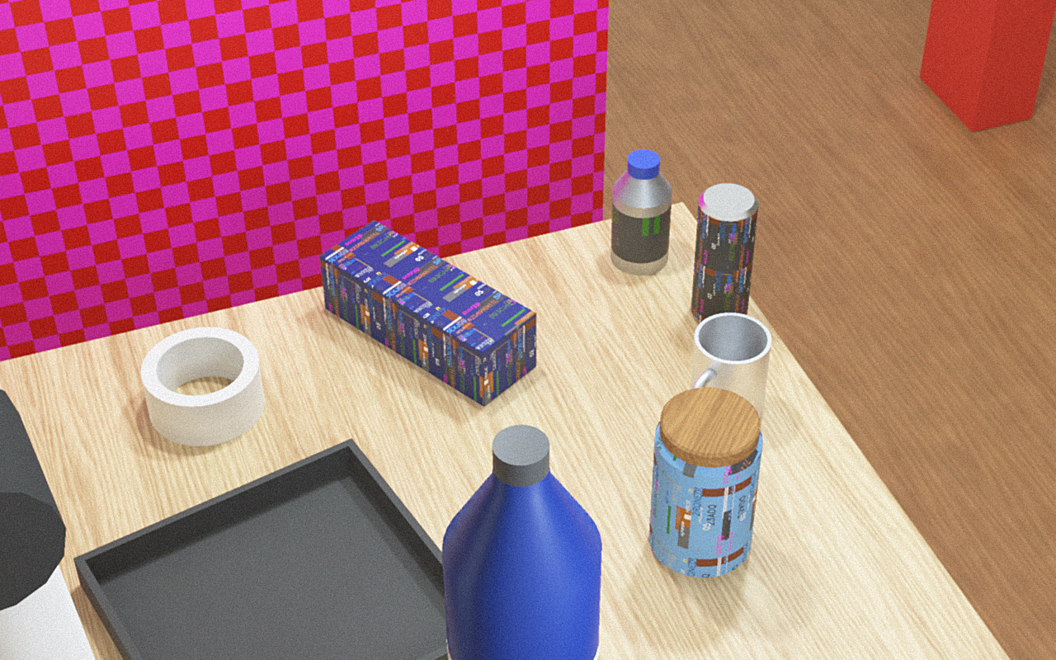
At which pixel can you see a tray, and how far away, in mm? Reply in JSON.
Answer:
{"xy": [277, 572], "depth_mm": 1425}

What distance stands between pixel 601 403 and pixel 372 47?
49.0 centimetres

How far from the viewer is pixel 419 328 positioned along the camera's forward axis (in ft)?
5.174

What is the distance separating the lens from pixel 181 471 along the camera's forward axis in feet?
4.969

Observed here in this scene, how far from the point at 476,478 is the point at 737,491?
25.3cm

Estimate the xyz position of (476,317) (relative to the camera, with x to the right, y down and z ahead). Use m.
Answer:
(-0.045, -0.011, 1.562)

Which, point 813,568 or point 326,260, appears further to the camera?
point 326,260

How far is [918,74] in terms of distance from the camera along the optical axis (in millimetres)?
3095

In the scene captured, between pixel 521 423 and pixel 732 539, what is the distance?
0.807 ft

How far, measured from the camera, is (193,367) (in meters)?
1.592

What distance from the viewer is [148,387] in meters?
1.523

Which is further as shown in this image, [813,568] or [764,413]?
[764,413]

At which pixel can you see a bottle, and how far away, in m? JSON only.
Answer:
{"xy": [522, 563], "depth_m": 0.936}

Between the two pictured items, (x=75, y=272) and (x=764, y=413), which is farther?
(x=75, y=272)

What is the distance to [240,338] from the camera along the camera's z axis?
61.80 inches

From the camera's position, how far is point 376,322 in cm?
162.1

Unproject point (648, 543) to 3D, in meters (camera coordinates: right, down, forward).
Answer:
(0.099, 0.174, 1.451)

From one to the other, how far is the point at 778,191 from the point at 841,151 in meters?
0.158

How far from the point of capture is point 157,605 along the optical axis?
140.1cm
